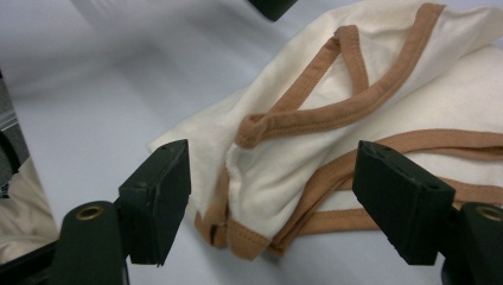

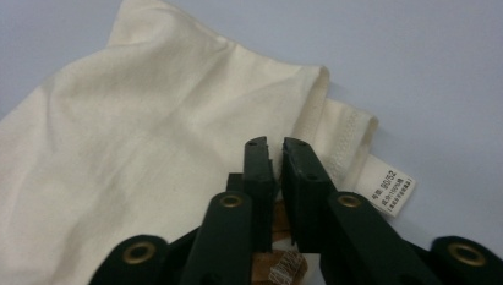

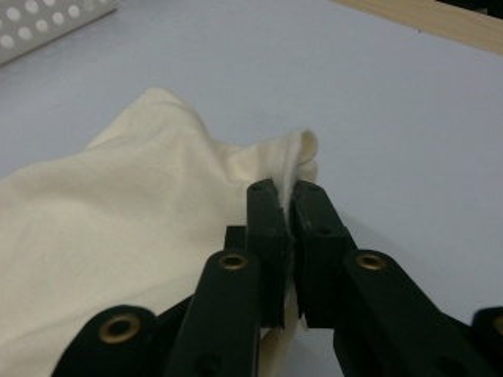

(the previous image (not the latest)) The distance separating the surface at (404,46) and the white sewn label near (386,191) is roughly 8.4 centimetres.
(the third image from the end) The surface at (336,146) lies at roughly 15.6 centimetres from the camera.
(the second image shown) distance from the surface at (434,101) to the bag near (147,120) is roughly 13.7 centimetres
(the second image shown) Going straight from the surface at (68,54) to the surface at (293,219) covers 17.9 centimetres.
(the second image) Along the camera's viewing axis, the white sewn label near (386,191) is 11.1 centimetres out.
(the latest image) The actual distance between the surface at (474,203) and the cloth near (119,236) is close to 17.3 centimetres.
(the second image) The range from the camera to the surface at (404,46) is 14.3 centimetres.
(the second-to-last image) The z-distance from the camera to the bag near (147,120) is 12.3 centimetres.
